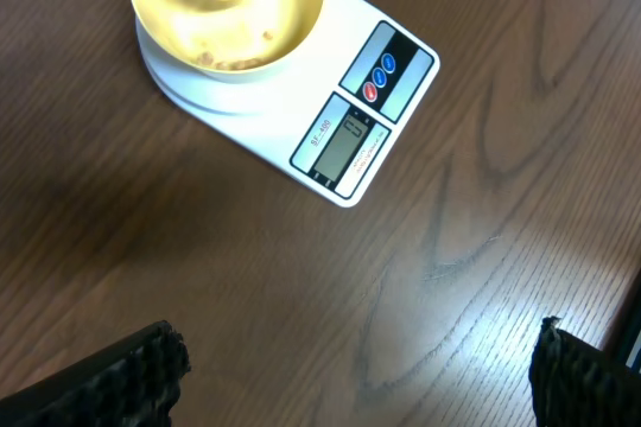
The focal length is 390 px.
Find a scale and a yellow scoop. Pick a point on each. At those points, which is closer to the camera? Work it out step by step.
Scale: pixel (317, 114), depth ≈ 29.8 cm
Yellow scoop: pixel (228, 36), depth ≈ 26.8 cm
Compare the depths: 26.8 < 29.8
Answer: yellow scoop
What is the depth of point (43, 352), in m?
0.28
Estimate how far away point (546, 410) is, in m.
0.10
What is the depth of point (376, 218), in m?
0.32
